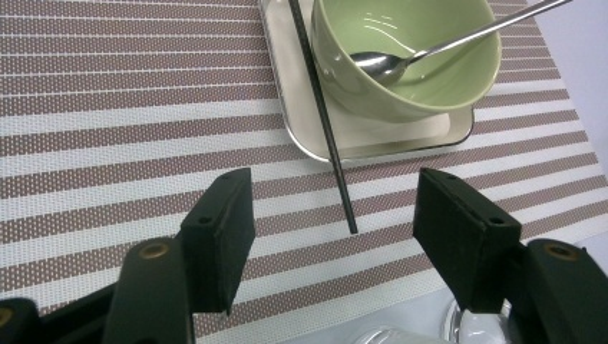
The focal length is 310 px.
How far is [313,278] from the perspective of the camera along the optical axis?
0.191 metres

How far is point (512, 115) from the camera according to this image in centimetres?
28.0

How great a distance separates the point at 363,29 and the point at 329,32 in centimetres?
8.4

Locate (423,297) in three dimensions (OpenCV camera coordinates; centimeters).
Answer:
(8.0, 8.4, 20.8)

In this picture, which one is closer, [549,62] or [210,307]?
[210,307]

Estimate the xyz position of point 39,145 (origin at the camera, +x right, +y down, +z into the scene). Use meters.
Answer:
(-0.144, -0.015, 0.167)

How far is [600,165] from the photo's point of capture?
0.297 meters

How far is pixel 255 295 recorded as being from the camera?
179 mm

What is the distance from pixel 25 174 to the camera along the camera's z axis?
0.162 metres

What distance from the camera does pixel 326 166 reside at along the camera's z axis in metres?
0.213

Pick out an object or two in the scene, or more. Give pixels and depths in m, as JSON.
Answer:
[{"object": "tray", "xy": [373, 139], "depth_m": 0.225}, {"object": "spoon", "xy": [402, 60], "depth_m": 0.207}]

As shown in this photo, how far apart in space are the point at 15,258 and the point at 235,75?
157 mm

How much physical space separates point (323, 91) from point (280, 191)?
0.079 meters

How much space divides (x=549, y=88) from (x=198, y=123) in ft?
1.095

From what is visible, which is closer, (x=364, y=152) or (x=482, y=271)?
(x=482, y=271)

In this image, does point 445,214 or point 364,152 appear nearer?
point 445,214

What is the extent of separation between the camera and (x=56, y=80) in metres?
0.178

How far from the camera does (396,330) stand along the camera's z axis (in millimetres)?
197
